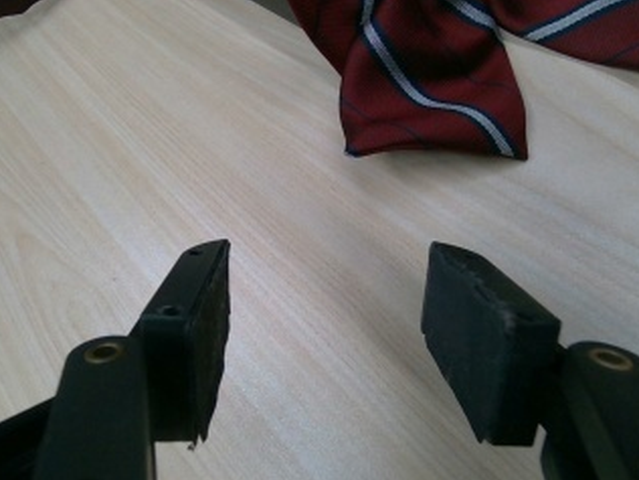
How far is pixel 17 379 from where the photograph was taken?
7.24 inches

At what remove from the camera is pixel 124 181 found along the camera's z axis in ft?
0.64

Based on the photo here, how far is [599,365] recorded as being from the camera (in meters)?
0.07

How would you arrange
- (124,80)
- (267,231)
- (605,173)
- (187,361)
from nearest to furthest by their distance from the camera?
(187,361) < (605,173) < (267,231) < (124,80)

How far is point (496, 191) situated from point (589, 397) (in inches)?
3.93

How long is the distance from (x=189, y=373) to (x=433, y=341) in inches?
2.19

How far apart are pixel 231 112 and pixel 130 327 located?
100 mm

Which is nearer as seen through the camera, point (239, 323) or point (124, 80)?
point (239, 323)

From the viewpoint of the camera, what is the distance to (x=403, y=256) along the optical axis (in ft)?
0.51

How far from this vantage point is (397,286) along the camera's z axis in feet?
0.50

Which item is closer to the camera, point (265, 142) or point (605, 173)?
point (605, 173)

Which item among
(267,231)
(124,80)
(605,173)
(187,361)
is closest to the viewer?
(187,361)

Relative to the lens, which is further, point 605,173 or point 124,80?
point 124,80

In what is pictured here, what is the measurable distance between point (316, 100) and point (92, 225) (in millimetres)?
115

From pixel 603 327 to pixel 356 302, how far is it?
0.07m

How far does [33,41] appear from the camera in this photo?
0.782 feet

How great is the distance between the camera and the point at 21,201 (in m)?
0.21

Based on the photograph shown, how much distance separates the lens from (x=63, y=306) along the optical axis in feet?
0.61

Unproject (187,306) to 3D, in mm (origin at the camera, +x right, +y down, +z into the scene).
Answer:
(-22, 11, 72)

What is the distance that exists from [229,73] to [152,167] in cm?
5.4

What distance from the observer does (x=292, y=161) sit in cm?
17.5

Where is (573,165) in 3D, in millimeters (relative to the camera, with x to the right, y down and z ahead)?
(81, -24, 147)

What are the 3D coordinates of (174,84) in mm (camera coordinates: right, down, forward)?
(-68, -73, 201)
